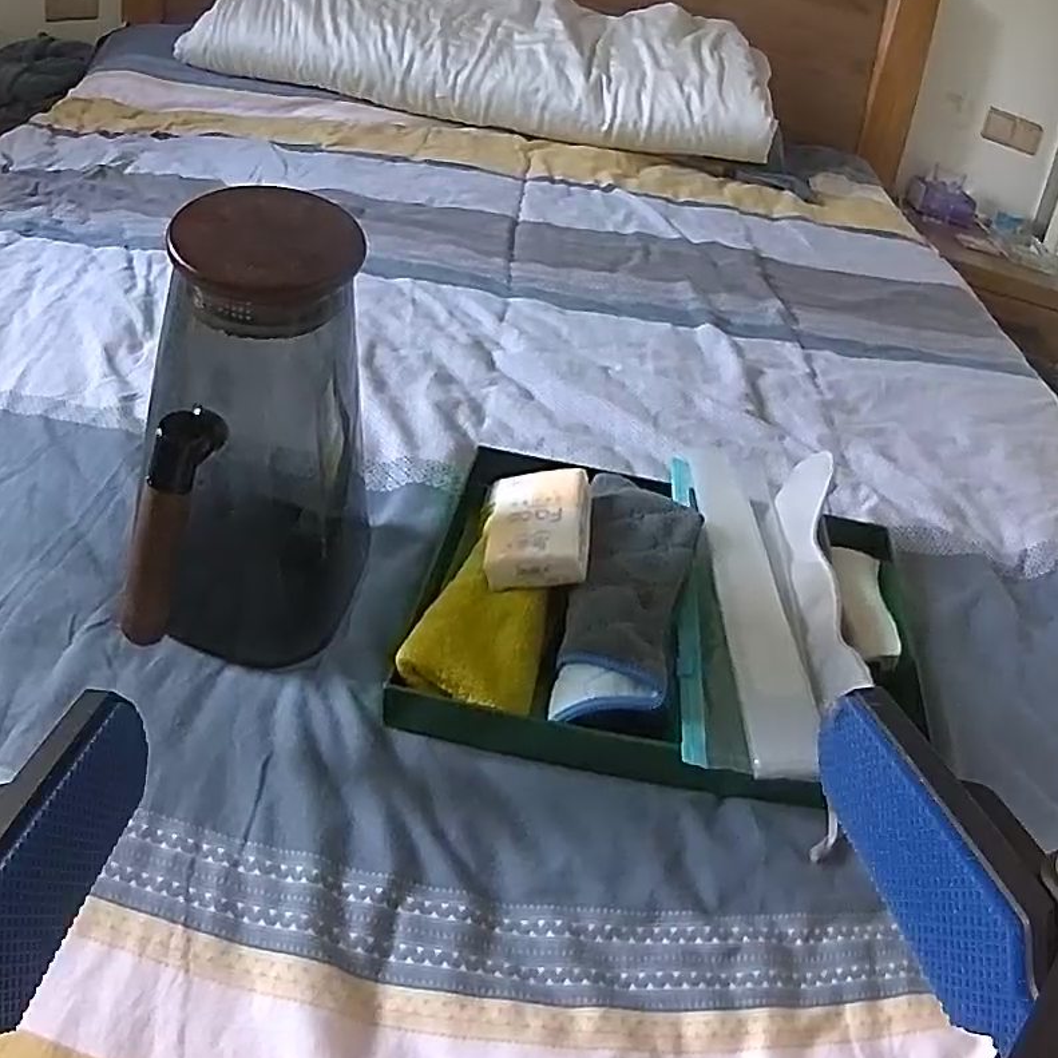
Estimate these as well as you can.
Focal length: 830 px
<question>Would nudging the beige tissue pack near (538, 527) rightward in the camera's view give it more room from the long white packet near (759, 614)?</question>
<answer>no</answer>
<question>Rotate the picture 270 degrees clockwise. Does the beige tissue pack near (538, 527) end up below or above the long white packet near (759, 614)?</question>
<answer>below</answer>
